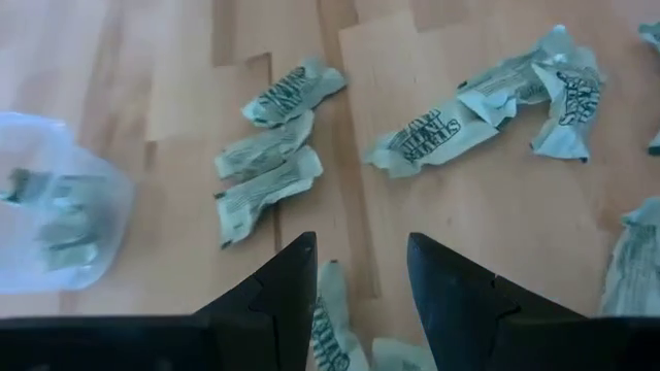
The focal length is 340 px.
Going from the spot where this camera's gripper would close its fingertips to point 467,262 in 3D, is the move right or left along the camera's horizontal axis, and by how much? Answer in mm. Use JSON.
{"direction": "right", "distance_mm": 23}

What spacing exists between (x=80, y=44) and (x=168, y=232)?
201 mm

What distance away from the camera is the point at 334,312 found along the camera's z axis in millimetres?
132

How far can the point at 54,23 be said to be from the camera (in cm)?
28.9

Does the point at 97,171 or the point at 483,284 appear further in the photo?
the point at 97,171

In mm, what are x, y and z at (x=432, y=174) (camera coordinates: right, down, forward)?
(45, -7, 152)

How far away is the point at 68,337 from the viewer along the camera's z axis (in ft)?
0.115

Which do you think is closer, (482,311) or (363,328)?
(482,311)

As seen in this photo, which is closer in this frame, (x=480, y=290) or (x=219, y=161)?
(x=480, y=290)

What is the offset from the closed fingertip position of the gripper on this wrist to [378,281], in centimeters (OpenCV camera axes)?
(0.9, 2.0, 3.2)

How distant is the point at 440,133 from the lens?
0.154m

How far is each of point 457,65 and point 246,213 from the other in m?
0.129

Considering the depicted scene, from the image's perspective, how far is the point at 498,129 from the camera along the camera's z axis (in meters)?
0.146

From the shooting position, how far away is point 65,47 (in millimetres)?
270

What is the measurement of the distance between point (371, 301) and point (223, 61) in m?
0.174

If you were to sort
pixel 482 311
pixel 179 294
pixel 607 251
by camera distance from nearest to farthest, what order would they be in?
pixel 482 311 → pixel 607 251 → pixel 179 294

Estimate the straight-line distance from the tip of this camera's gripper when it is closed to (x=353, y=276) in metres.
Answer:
0.040

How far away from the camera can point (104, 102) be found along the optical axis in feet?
0.763

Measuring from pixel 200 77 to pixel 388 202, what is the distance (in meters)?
0.150

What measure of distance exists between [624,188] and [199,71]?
0.767ft

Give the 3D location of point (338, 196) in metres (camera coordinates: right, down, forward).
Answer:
(0.003, 0.003, 0.160)

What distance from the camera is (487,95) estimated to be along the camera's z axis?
14.7 cm

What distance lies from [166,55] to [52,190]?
0.133 m

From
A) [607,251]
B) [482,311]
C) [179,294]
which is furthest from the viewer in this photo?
[179,294]

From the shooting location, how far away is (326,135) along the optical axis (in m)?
0.175

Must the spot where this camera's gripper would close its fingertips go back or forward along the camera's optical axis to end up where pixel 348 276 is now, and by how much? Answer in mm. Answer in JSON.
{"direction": "forward", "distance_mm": 36}

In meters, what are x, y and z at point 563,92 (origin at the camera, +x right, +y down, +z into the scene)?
(0.097, -0.041, 0.139)
